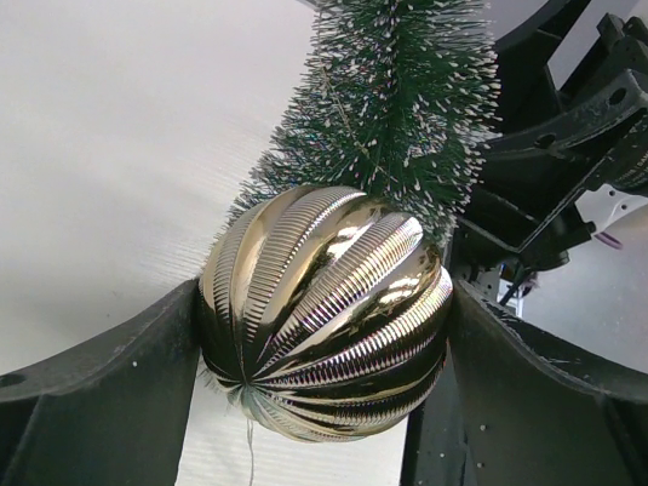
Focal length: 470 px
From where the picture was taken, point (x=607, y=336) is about 66.7 cm away.
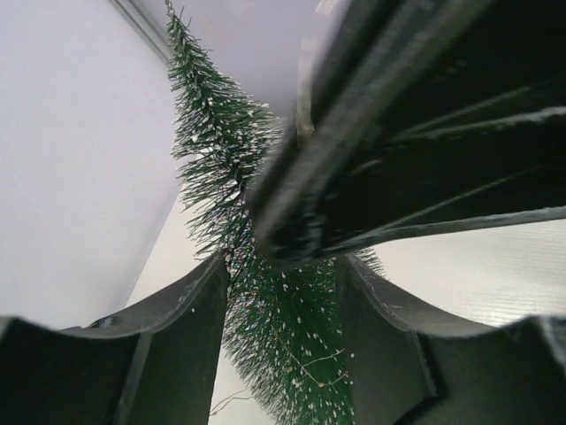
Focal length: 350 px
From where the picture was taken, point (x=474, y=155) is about 7.1 cm away.
